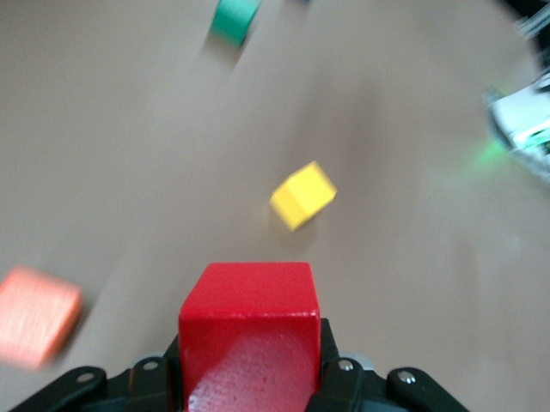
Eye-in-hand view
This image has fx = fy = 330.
- how long the yellow cube seen at (302, 195) is? (in millimetres) Number only.
= 79
- How much is the distance from the yellow cube seen at (302, 195) to the orange cube seen at (35, 314)? (in millimetres) Number only.
= 278
- Exceeds 33 mm in width: the yellow cube seen at (302, 195)?
= yes
